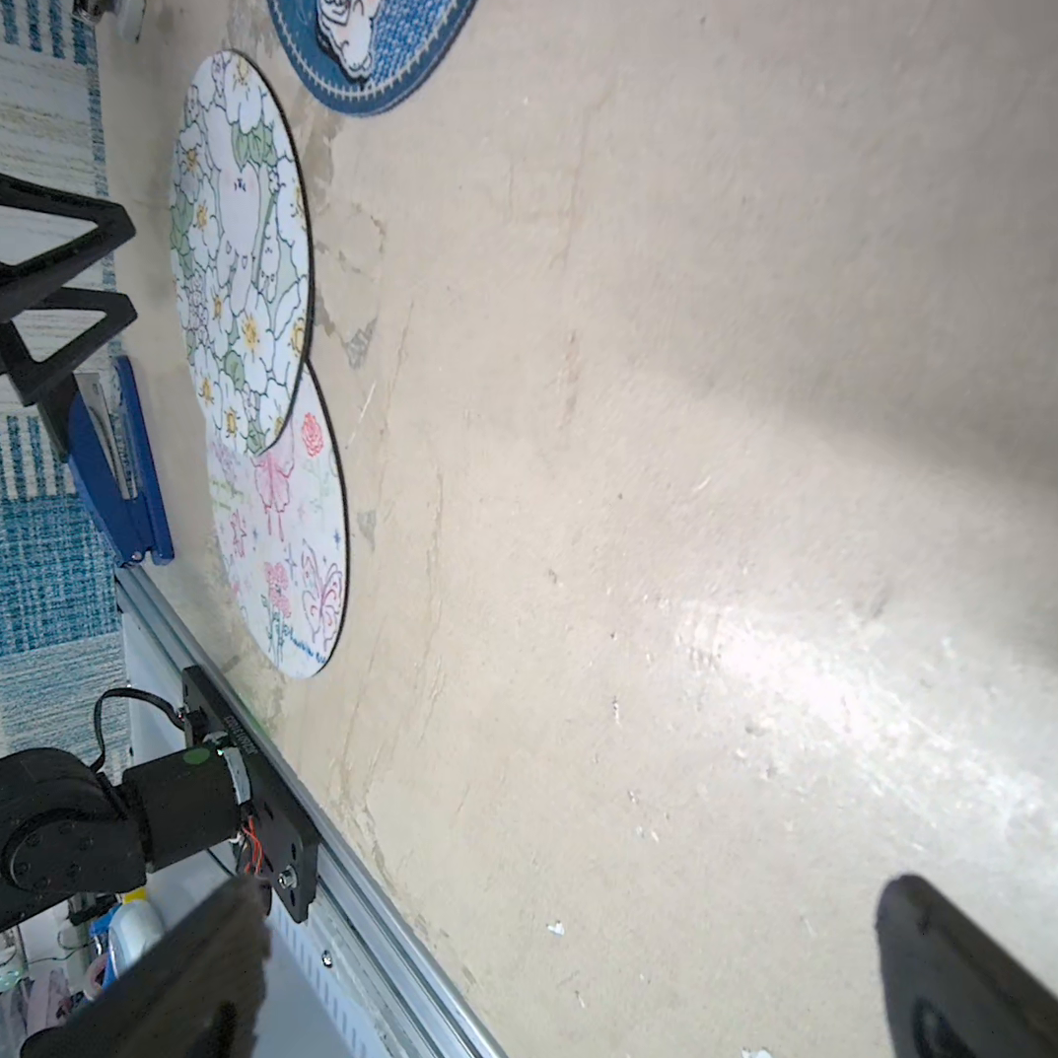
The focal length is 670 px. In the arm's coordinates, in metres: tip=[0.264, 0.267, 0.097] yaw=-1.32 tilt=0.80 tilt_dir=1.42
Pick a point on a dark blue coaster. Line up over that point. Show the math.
Dark blue coaster: at (370, 19)
Spot straight below the gripper: (827, 731)
Gap right in the picture ≈ -0.173 m
Gap up in the picture ≈ 0.194 m
Picture right, in the arm's axes = (cos(yaw), sin(yaw)) = (cos(-1.32), sin(-1.32)) = (0.248, -0.969)
Picture up, in the arm's axes = (-sin(yaw), cos(yaw)) = (0.969, 0.248)
Move = gap right · picture right + gap up · picture up = -0.173 · (0.248, -0.969) + 0.194 · (0.969, 0.248) = (0.145, 0.216) m
Target = tip + move = (0.264, 0.267) + (0.145, 0.216) = (0.409, 0.483) m
Distance to move = √(0.145² + 0.216²) = 0.260 m
Lined up before the move (within 0.02 m)? 0.260 ≥ 0.02, so no
